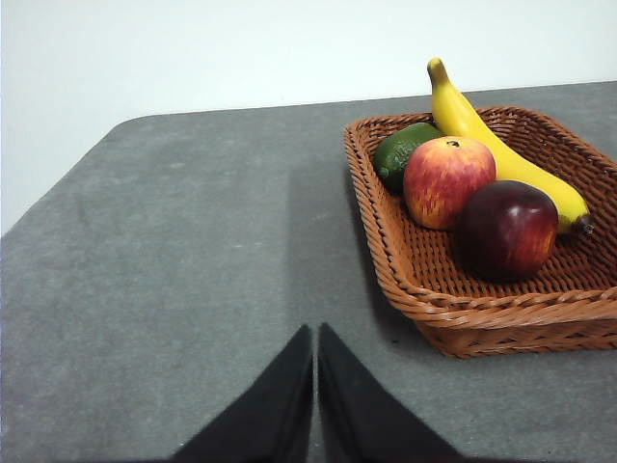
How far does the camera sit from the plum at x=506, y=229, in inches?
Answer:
10.5 in.
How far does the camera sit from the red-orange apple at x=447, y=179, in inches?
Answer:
12.5 in.
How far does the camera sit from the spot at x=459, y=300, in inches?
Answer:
8.4 in.
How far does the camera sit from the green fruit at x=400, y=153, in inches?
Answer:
15.1 in.
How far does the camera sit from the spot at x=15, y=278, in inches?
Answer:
13.8 in.
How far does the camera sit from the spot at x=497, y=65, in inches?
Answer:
27.6 in.
